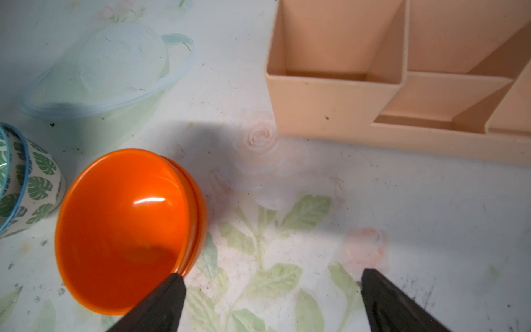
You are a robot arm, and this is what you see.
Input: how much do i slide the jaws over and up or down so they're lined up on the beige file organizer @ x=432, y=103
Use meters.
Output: right 0.145, up 0.064
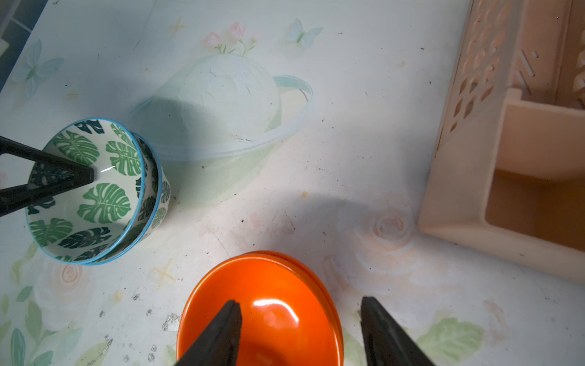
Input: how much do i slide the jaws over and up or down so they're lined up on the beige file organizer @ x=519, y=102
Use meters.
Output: right 0.116, up 0.077
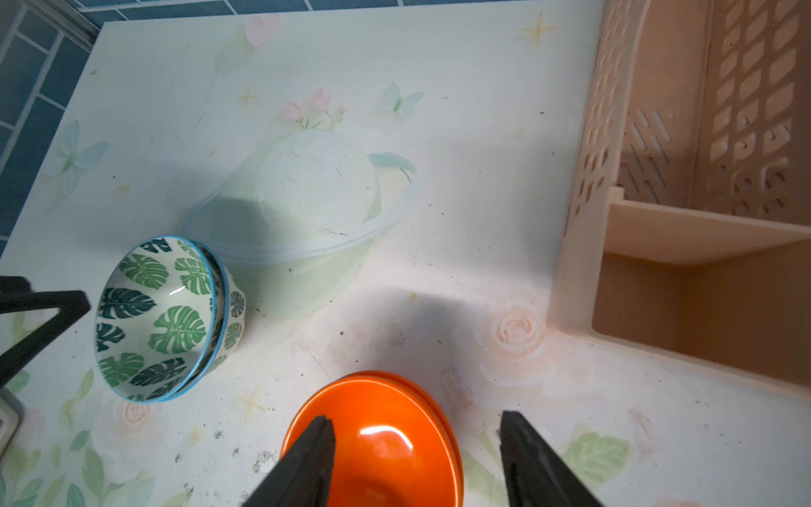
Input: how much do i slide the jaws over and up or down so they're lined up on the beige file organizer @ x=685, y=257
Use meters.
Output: right 0.176, up 0.008
